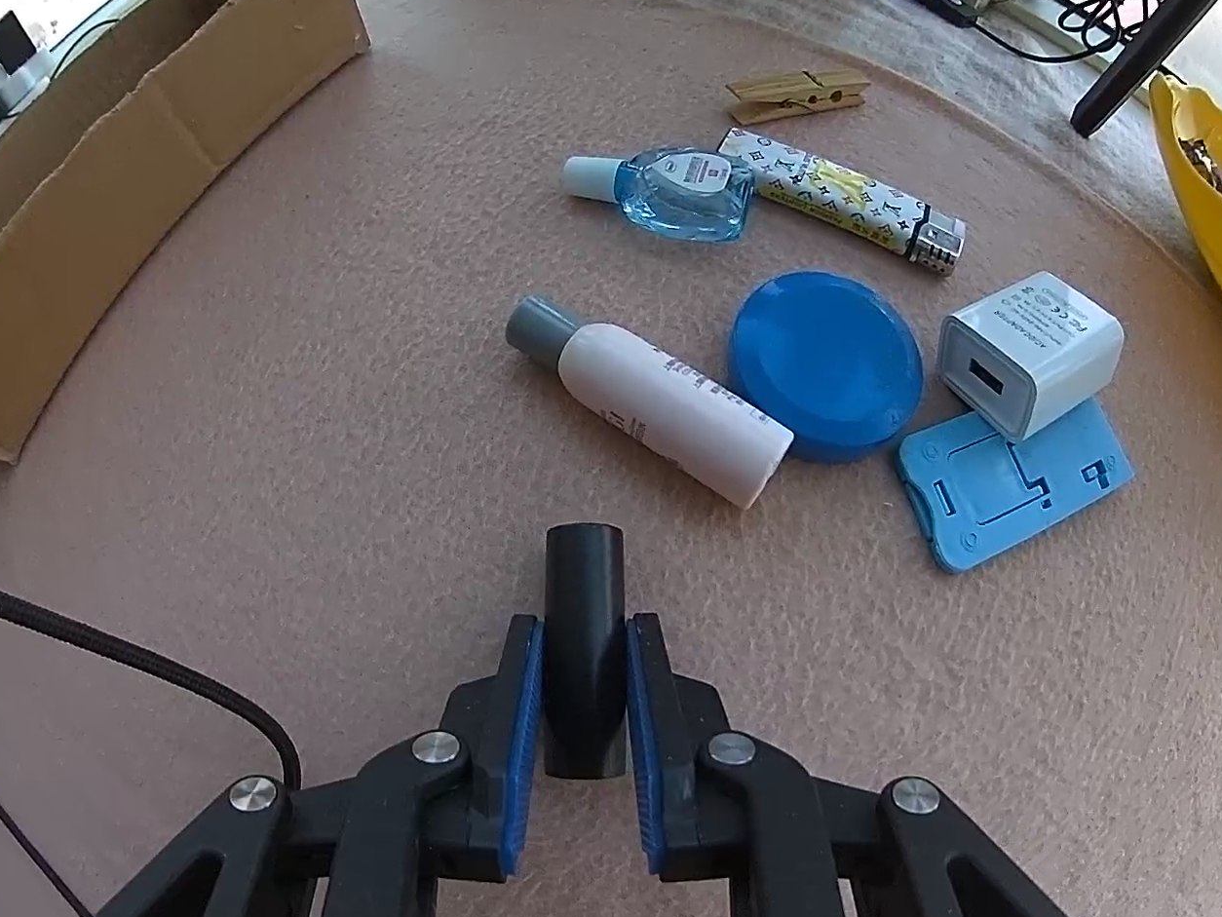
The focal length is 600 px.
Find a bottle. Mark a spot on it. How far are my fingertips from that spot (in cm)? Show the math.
Where the fingertips would meet: at (588, 644), depth ~ 12.9 cm
Bottle: at (649, 410), depth ~ 13.0 cm
Forward = object depth - fingertip depth = 13.0 - 12.9 = 0.1 cm
Right of the fingertips ~ 1.3 cm
Down from the fingertips ~ -5.1 cm
Distance = sqrt(forward**2 + right**2 + down**2) = sqrt(0.1**2 + 1.3**2 + (-5.1)**2) = 5.3 cm
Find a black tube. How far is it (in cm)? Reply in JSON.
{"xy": [583, 659], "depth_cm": 11.4}
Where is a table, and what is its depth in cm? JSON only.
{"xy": [386, 191], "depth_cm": 18.2}
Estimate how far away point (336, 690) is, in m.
0.130
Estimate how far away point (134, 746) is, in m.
0.126
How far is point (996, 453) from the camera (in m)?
0.129
